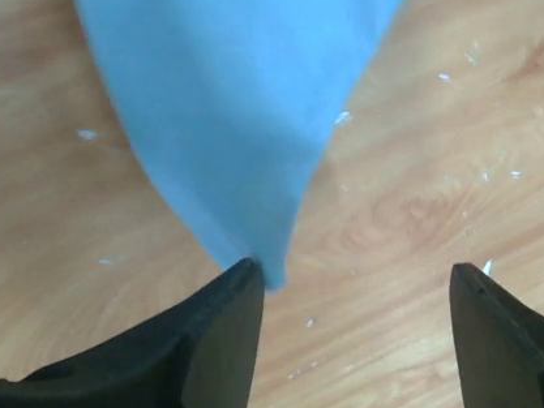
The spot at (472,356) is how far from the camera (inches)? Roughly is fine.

Roughly 5in from the viewpoint.

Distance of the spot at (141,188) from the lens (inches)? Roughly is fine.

About 7in from the camera.

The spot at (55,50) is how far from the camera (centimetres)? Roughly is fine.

I'd estimate 14cm.

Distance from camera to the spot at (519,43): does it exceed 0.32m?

nope

